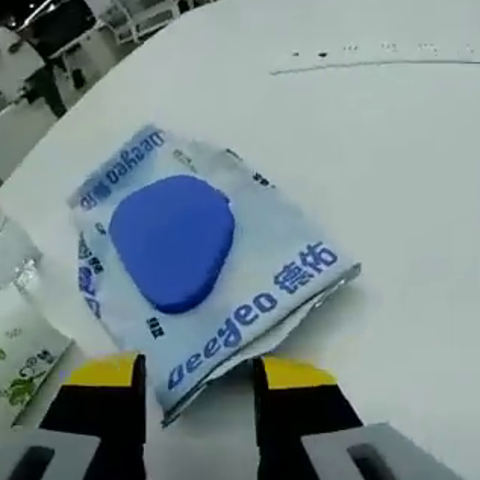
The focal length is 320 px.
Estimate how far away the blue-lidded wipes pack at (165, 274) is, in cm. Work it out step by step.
Real size ≈ 12.4 cm
Endpoints: (105, 328), (268, 183)
Apparent size = √((268 - 105)² + (328 - 183)²) = 218 px
Distance from the camera = focal length · real size / apparent size = 320 · 12.4 / 218 = 18.2 cm
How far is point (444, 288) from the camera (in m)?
0.107
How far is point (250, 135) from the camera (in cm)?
24.7
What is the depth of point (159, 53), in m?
0.585
